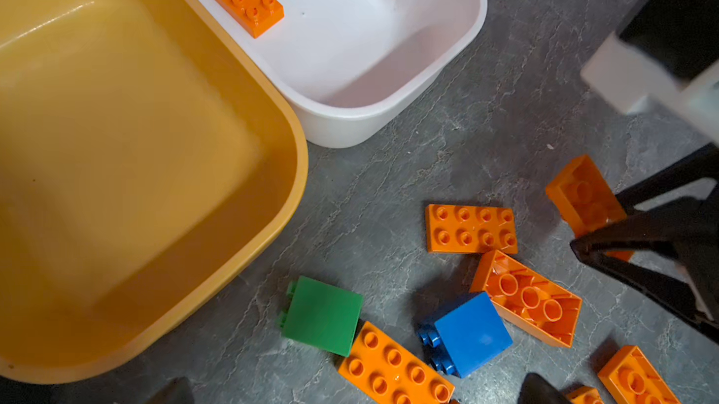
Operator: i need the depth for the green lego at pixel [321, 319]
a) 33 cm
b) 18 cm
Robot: b)
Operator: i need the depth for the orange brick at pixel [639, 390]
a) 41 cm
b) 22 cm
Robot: b)
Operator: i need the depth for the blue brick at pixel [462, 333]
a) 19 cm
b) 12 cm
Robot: a)
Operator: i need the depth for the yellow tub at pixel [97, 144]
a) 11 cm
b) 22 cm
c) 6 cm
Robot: b)
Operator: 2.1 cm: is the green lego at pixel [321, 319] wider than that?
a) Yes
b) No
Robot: a)
